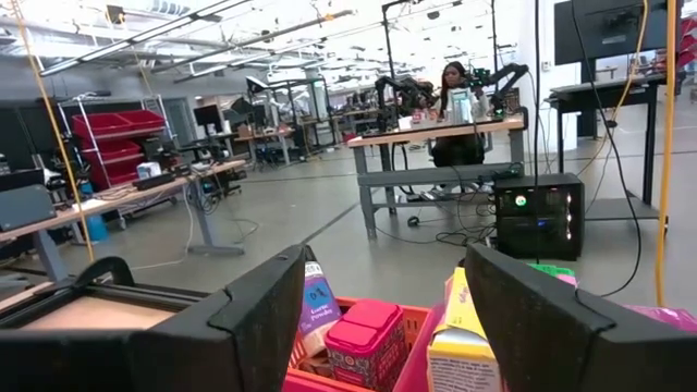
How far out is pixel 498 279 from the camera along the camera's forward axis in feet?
0.28

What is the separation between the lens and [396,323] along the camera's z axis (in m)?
0.29

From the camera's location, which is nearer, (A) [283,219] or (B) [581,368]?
(B) [581,368]

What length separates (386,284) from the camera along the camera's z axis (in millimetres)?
2146

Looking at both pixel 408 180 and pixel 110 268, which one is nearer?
pixel 110 268

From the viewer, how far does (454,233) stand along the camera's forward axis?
8.860ft

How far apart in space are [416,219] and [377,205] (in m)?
0.40

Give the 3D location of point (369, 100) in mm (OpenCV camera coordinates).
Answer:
(330, -1632, 5942)

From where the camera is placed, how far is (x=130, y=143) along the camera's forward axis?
4481mm

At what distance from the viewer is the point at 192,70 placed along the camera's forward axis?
534.9cm

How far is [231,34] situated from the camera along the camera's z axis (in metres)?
5.26

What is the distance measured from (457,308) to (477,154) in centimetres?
252.3

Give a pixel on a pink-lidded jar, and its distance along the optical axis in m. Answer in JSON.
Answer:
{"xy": [365, 338], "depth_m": 0.271}

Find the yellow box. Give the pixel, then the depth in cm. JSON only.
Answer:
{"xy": [463, 338], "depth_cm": 19.0}

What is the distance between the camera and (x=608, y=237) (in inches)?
87.20

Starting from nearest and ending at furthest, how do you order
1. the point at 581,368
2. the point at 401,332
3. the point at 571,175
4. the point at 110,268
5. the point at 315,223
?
the point at 581,368 < the point at 401,332 < the point at 110,268 < the point at 571,175 < the point at 315,223

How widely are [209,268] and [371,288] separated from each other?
4.720 ft

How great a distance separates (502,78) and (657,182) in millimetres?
1434

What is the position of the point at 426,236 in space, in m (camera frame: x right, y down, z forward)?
(0.589, 0.305, 2.725)
